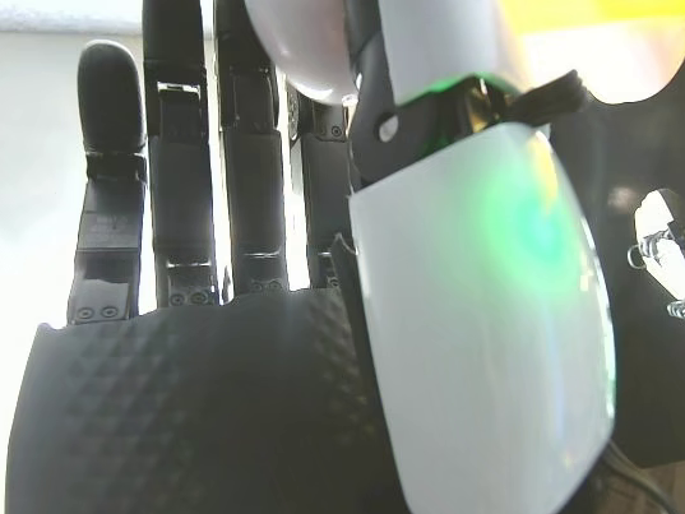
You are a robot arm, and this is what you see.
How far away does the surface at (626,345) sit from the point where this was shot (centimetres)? 78.5 centimetres
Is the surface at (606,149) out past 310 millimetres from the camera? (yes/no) Yes
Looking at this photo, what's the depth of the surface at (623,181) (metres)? 0.706 metres
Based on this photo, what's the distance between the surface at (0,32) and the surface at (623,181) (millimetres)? 847 millimetres
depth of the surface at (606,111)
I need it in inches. 26.9 inches
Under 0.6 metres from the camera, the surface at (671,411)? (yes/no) No
